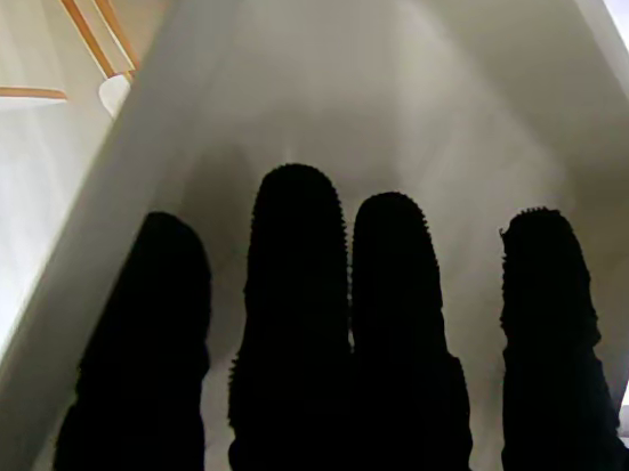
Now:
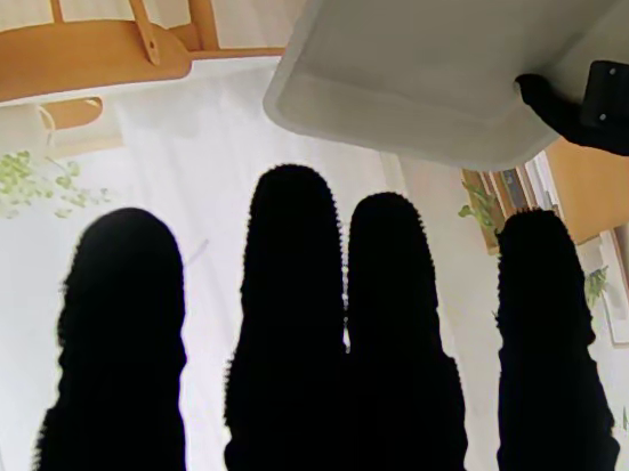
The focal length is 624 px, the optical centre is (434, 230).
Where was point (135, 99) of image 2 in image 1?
out of view
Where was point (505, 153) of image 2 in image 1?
hidden
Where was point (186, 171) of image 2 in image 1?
out of view
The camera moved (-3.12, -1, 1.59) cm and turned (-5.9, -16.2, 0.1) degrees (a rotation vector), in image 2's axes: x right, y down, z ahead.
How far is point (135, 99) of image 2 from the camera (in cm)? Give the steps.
Match in image 1: out of view, so can't triangulate
Estimated depth: about 48.4 cm
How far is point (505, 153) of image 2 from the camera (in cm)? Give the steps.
Match in image 1: hidden, so can't triangulate
Estimated depth: about 51.7 cm
